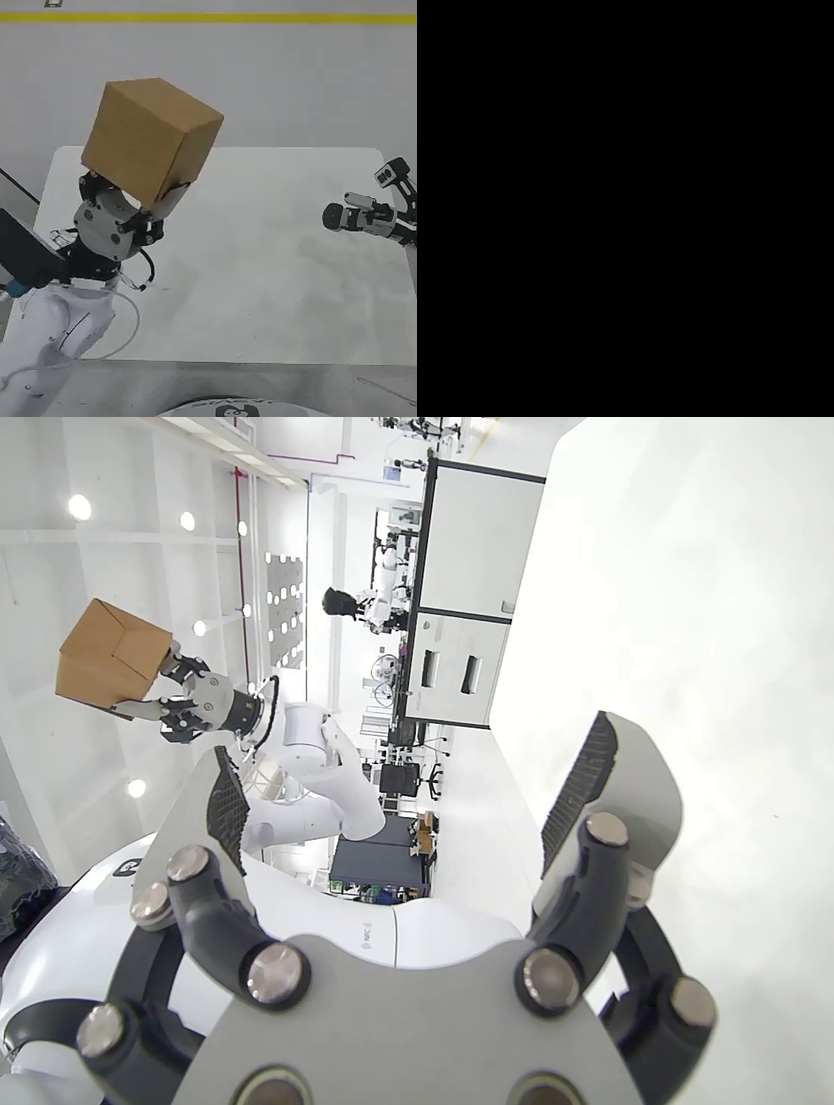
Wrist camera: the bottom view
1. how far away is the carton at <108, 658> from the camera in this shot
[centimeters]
34.8 centimeters.
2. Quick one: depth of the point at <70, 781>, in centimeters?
378.2 centimeters.
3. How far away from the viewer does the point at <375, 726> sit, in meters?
6.893 meters.
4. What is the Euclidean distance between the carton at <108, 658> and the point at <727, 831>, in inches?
22.0 inches.
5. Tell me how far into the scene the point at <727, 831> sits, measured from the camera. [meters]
0.247 meters.
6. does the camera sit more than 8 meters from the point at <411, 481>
No.
